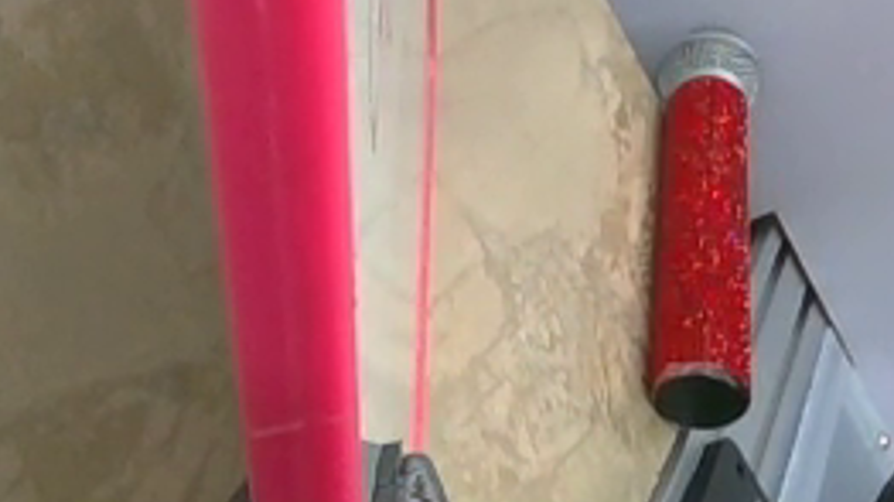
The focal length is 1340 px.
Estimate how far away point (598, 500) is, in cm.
47.5
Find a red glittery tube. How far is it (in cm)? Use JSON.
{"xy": [711, 80], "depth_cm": 64.5}
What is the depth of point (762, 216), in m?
0.71
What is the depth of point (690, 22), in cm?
67.7
